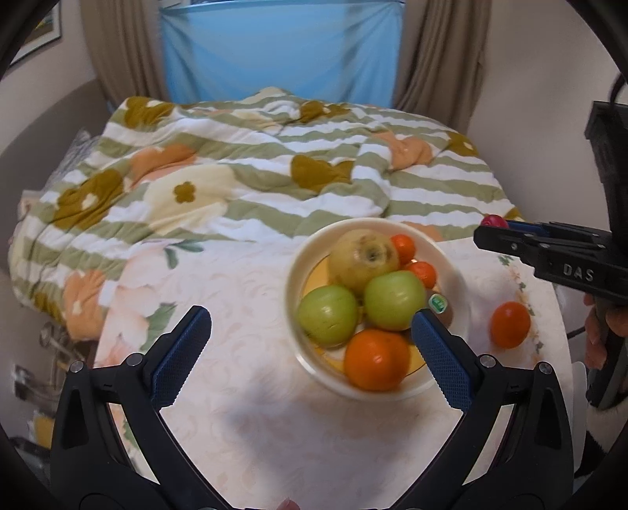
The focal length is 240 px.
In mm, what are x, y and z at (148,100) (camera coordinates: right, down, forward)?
(-683, -585, 709)

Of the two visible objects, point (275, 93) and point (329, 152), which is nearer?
point (329, 152)

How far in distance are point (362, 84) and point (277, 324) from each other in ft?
4.56

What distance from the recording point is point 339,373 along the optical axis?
192 millimetres

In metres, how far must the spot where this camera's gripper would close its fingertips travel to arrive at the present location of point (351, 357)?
0.08

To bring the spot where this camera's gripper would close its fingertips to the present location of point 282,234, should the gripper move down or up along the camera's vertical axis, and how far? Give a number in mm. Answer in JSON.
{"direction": "up", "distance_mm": 49}

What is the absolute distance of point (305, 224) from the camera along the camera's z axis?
51.6cm

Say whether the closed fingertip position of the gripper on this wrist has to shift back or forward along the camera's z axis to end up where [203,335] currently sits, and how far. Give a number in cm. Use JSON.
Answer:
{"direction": "back", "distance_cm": 3.3}

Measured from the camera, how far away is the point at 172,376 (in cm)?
6.7

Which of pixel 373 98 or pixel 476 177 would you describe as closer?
pixel 476 177

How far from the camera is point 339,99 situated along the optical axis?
123.0cm

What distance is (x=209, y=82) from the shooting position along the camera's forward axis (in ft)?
3.57

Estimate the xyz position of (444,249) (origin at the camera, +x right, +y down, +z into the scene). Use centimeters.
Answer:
(19.4, 1.3, 32.0)

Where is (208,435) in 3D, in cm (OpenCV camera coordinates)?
(-9.9, 18.6, 15.7)

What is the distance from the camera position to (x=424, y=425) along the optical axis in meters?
0.17

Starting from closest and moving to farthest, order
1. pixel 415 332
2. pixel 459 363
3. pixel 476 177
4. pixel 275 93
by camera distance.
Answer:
pixel 459 363 → pixel 415 332 → pixel 476 177 → pixel 275 93

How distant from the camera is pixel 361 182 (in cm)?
55.9

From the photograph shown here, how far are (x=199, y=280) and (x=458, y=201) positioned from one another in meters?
0.70

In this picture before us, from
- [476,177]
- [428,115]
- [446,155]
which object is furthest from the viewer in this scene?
[428,115]

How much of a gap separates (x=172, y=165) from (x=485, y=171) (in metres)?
1.11

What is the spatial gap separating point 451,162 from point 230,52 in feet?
4.04

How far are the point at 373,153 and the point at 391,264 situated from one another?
1.775ft

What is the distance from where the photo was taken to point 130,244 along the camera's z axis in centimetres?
51.6

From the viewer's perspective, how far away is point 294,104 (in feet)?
3.07

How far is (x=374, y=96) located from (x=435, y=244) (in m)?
1.31

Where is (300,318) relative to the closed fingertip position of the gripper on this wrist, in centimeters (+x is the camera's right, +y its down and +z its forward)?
(-1.1, 3.2, 7.0)

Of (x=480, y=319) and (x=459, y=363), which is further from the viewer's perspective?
(x=480, y=319)
